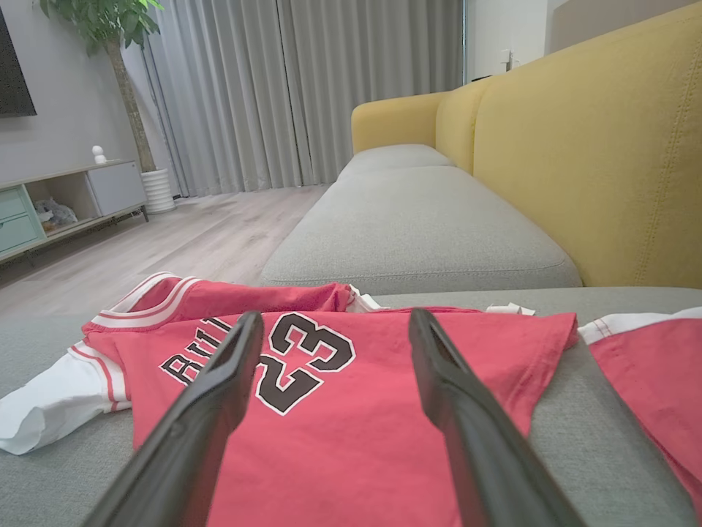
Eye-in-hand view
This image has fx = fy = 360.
| garment (x, y) | (338, 410) |
| range to pixel (164, 28) | 132.3 in |
